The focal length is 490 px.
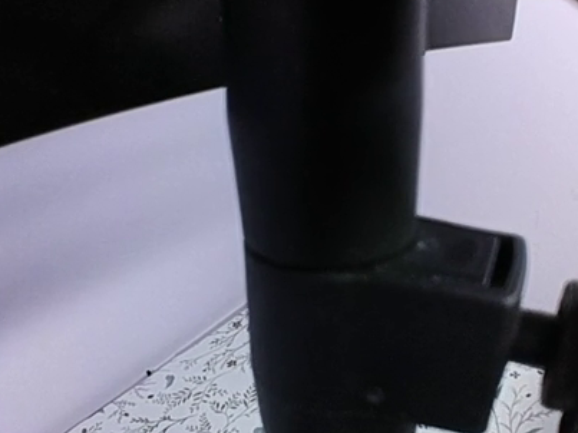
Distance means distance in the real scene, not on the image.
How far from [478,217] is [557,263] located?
12.5cm

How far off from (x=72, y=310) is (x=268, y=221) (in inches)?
23.45

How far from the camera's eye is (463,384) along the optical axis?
0.044m

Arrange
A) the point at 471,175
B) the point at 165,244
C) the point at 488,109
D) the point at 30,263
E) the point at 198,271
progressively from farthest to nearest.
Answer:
1. the point at 198,271
2. the point at 165,244
3. the point at 471,175
4. the point at 488,109
5. the point at 30,263

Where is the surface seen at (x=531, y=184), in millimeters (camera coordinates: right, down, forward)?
(302, -40, 559)

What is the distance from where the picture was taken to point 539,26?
0.482 metres

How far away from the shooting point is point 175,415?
583 millimetres

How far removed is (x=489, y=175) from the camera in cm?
59.0

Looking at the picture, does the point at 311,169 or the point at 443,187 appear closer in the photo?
the point at 311,169

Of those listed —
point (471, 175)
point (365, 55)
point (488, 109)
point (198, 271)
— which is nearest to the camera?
point (365, 55)

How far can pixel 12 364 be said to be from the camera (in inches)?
19.69

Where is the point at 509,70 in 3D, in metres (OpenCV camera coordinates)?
(0.262, -0.176, 0.525)

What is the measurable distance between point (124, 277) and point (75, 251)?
0.281ft

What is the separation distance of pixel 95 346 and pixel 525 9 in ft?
2.223

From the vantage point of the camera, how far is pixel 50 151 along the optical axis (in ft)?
1.669

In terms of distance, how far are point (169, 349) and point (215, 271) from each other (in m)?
0.141

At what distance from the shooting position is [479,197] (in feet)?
2.003

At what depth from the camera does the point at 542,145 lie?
53.3 cm

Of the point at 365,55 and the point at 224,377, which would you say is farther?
the point at 224,377

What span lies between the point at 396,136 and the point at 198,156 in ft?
2.203

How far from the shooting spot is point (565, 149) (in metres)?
0.515

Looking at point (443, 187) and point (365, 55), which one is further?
point (443, 187)

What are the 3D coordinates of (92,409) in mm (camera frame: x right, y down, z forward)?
(-273, 261, 600)
